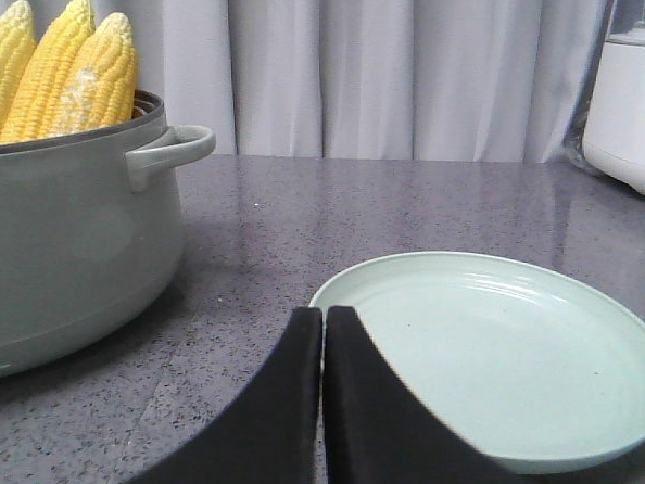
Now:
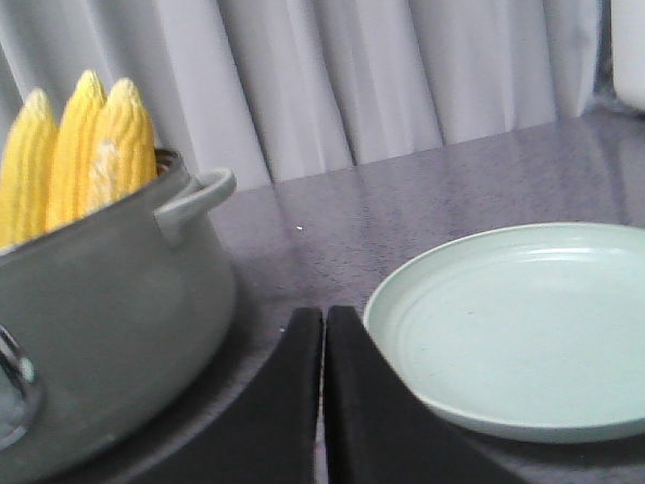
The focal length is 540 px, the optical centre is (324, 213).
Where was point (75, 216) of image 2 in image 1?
[35, 134]
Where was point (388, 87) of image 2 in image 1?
[373, 89]
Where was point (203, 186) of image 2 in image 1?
[180, 139]
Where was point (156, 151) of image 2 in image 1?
[137, 93]
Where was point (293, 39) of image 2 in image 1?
[293, 18]
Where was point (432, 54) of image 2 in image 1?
[423, 69]
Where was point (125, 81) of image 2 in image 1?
[119, 16]
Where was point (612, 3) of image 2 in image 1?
[600, 66]
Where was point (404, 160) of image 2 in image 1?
[372, 164]
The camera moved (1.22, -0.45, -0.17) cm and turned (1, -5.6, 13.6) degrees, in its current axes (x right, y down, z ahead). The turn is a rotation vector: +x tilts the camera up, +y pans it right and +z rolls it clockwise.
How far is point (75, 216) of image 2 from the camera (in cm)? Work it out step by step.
Same point in image 1: (35, 134)
Lens distortion: small
With the camera's turn undone = (35, 134) rotated by (-1, 5.6, -13.6) degrees = (91, 208)
Disparity in x = 91 − 75 = 16 px
Pixels from centre = 91 − 324 = -233 px
Depth = (focal length × move right − pixels from centre × move ahead) ÷ disparity = (540 × 1.22 − (-233) × (-0.17)) ÷ 16 = (658.8 − 39.61) ÷ 16 = 619.19 ÷ 16 = 38.7 cm
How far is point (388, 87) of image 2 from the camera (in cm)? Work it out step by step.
Same point in image 1: (373, 89)
Lens distortion: small
With the camera's turn undone = (373, 89) rotated by (-1, 5.6, -13.6) degrees = (396, 83)
Disparity in x = 396 − 388 = 8 px, too small to triangulate
Depth by eye ≈ 74.0 cm
